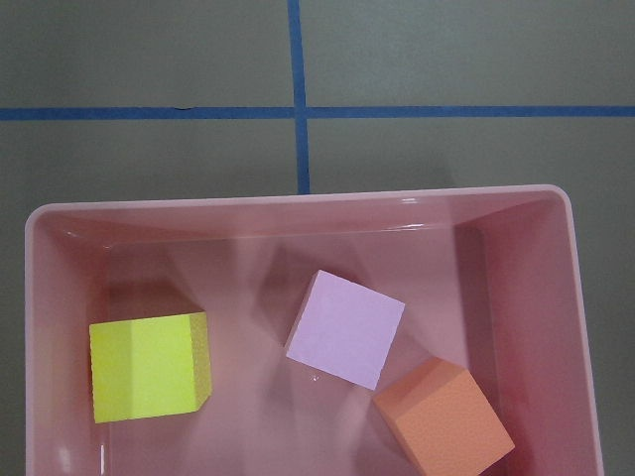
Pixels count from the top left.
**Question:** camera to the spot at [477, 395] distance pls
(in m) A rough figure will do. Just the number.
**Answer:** 0.30

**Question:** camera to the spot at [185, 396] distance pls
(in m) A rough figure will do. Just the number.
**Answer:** 0.29

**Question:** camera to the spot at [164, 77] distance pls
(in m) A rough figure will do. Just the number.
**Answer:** 0.38

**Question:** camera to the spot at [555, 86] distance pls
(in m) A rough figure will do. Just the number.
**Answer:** 0.41

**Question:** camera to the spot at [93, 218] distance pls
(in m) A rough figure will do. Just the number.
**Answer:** 0.28

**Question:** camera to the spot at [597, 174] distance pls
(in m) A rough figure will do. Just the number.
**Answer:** 0.40

